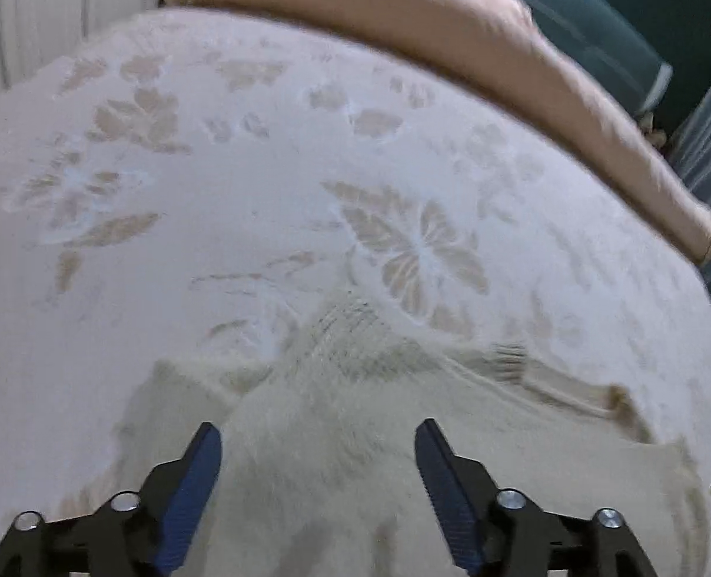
Can you tell how far the spot at pixel <298, 550> is from the camera?
1: 7.2 cm
2: 11.9 cm
2
Which is closer to where the photo was taken from, the cream knitted garment located at <347, 413> or the pale floral bedspread located at <199, 190>?
1: the pale floral bedspread
2: the cream knitted garment
2
From this vantage point, how far off is the spot at pixel <451, 312>?
1: 24.1 cm
2: 48.9 cm
1
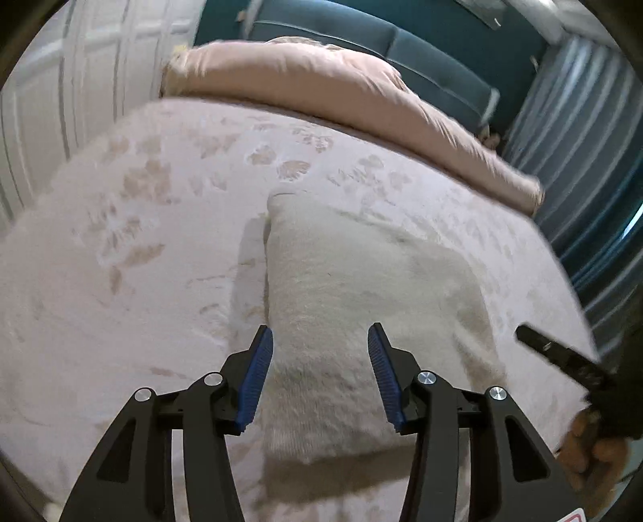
Can you tell how far the cream knitted garment located at <362, 289> is from the camera?
1: 71.5 cm
2: 21.2 cm
3: 31.8 cm
4: 47.7 cm
2
Which is closer to where the photo was taken from, the spot at pixel <426, 100> or the rolled pink blanket located at <322, 84>?
1: the spot at pixel <426, 100>
2: the rolled pink blanket located at <322, 84>
2
From this vantage point, how far off is the bedspread located at <133, 281>?
1: 10.7 cm
2: 5.7 cm
3: 19.9 cm
3
